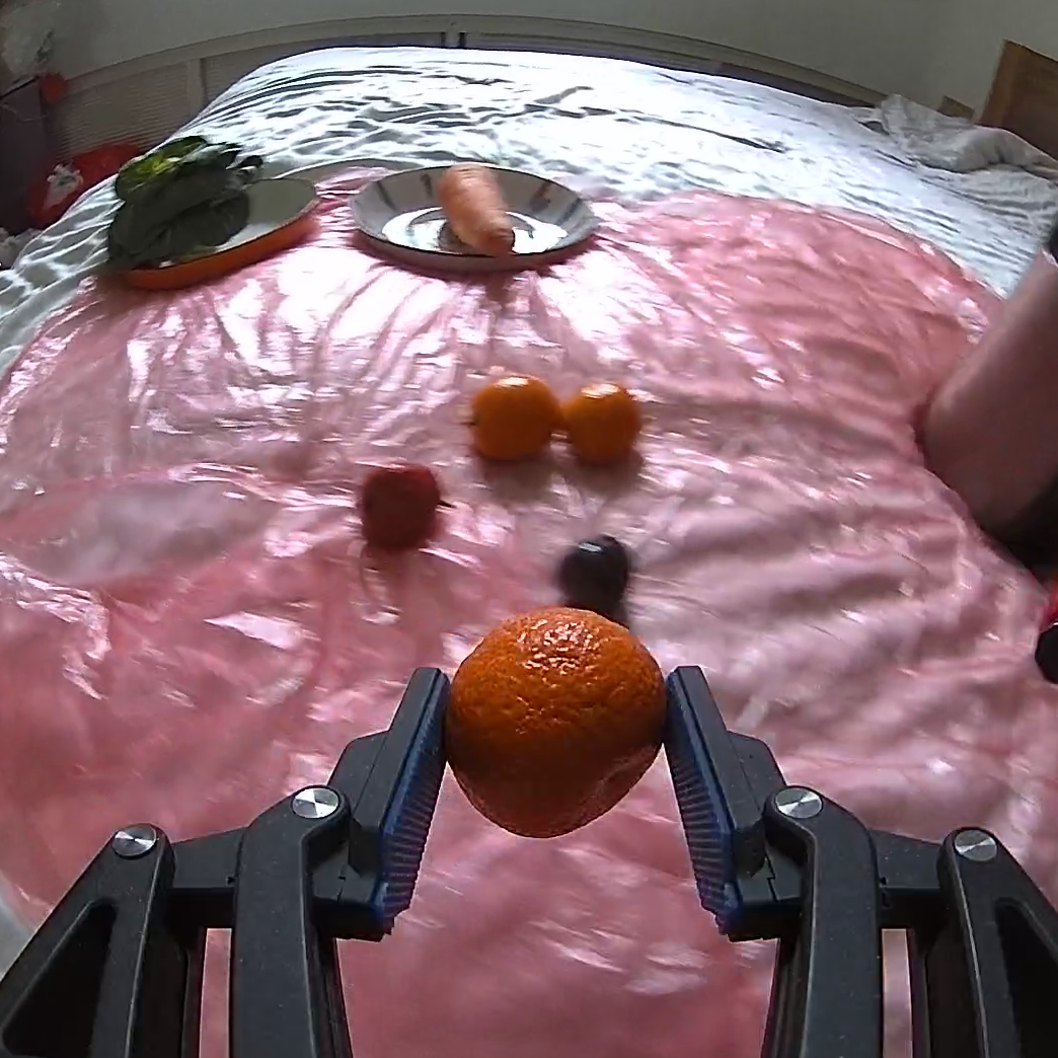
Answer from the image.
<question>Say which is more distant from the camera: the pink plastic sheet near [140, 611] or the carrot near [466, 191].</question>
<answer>carrot</answer>
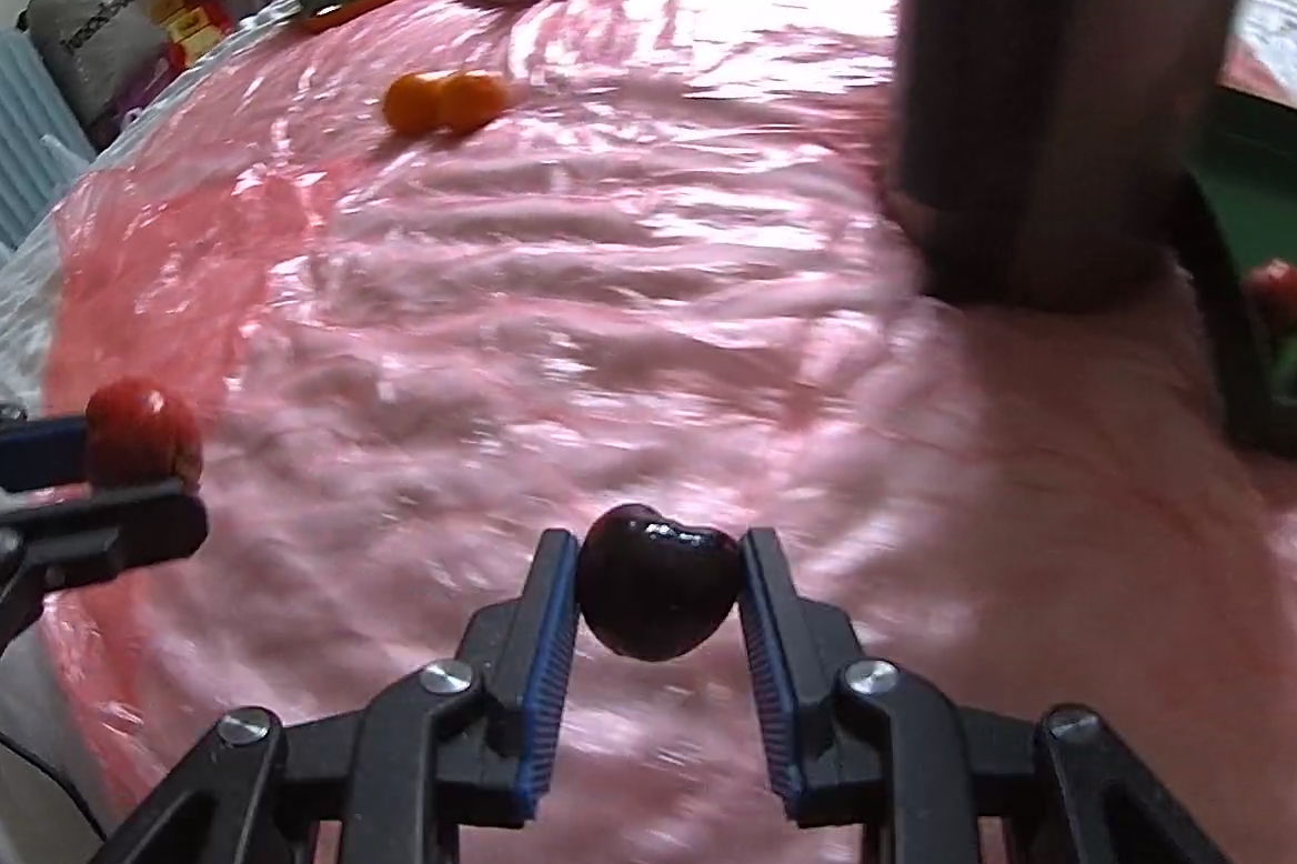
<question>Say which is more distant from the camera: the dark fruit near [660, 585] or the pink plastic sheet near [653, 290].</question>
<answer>pink plastic sheet</answer>
